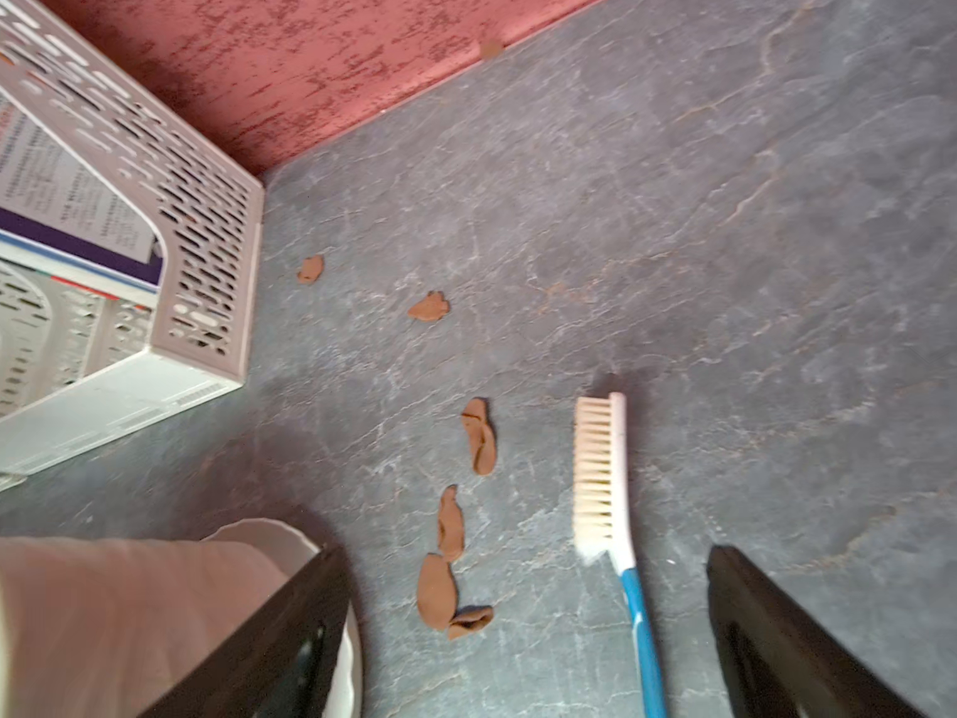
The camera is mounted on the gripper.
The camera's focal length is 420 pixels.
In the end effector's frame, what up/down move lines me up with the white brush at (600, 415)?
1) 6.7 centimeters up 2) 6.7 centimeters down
2)

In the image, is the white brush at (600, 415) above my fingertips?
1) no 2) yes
2)

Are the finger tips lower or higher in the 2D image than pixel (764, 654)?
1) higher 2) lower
1)

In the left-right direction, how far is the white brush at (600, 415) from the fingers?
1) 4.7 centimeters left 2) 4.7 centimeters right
2)

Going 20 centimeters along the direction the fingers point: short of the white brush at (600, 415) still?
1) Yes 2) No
2)

